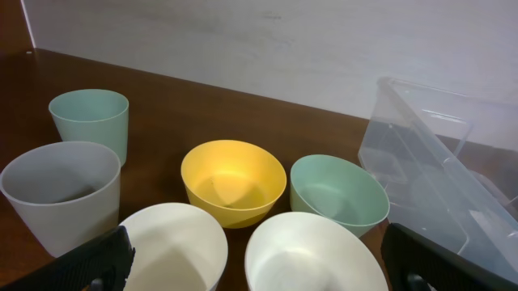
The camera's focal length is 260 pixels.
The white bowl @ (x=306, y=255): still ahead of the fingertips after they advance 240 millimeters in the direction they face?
No.
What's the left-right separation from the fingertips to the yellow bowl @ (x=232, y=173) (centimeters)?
3.7 centimeters to the left.
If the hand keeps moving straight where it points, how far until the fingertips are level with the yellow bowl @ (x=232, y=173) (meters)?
0.236 meters.
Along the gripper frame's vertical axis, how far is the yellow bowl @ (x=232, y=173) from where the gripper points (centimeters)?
11.9 centimeters down.
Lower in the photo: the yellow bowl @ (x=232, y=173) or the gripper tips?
The gripper tips.
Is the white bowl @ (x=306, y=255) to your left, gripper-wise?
No.
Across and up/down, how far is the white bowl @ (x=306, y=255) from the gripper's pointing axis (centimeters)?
4.8 centimeters to the right, 14.9 centimeters down.
